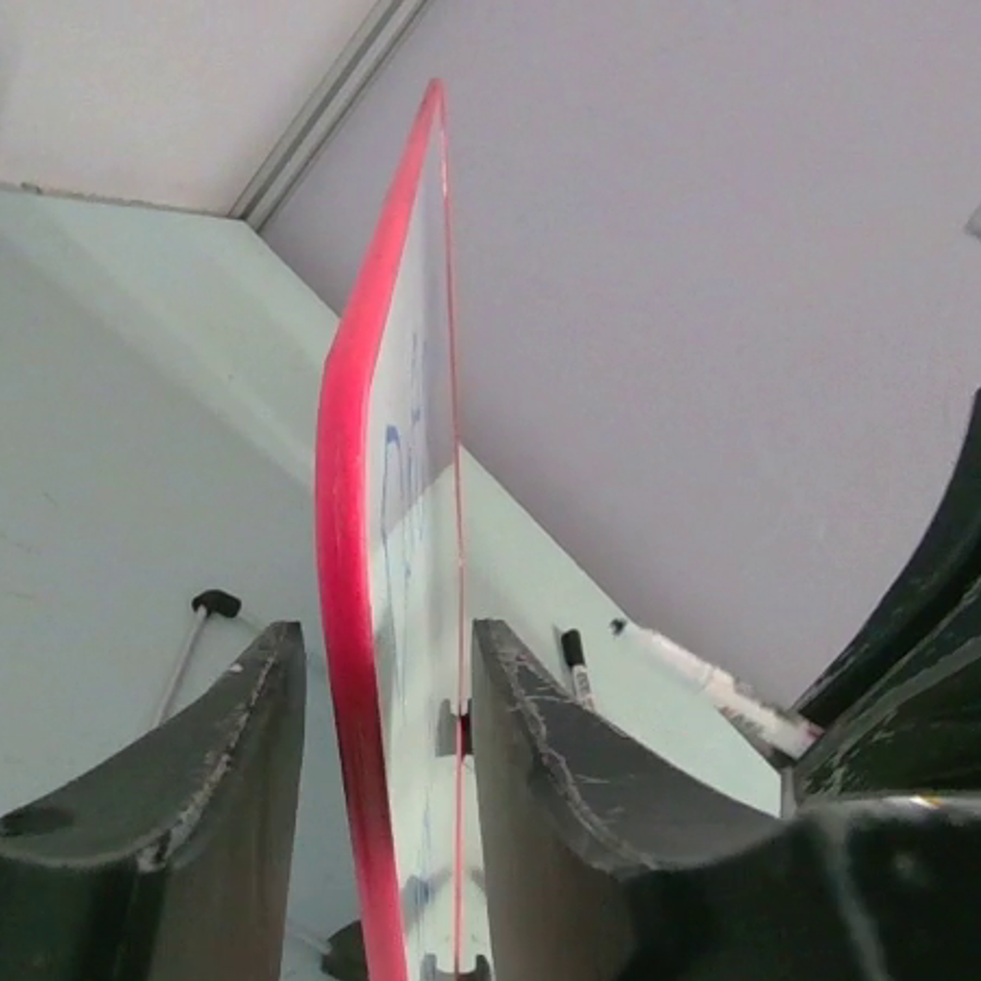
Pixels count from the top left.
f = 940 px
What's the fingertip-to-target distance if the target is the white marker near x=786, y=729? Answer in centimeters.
16.4

